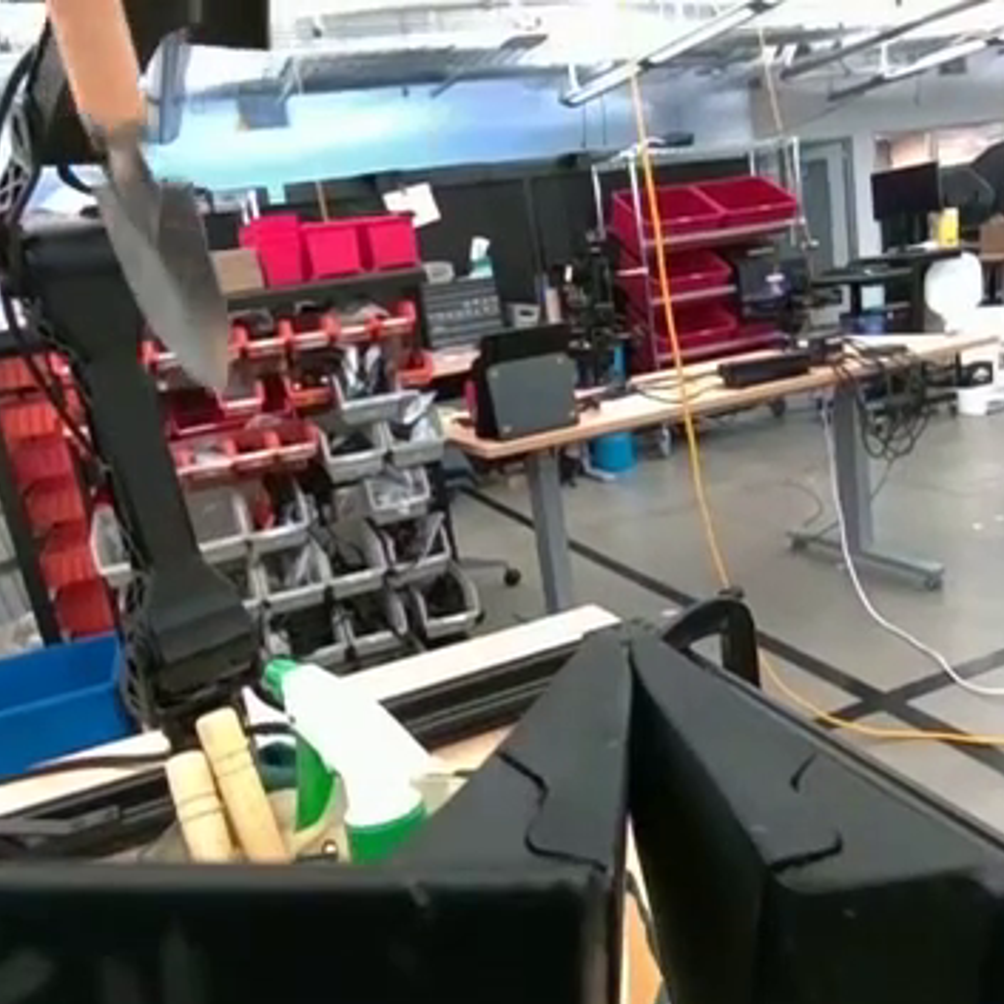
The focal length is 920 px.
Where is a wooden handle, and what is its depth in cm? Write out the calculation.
Position in the image: (115, 81)
Endpoints: (67, 72), (135, 53)
Span in pixels = sqrt((135 - 67)**2 + (72 - 53)**2) = 71 px
True span ~ 1.9 cm
Depth = focal length * true span / span in pixels = 920 * 1.9 / 71 = 24.6 cm
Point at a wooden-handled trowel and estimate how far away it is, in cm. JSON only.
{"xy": [155, 228], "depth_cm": 26.0}
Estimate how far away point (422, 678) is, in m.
0.813
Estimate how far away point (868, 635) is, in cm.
272.5
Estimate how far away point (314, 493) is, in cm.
231.4
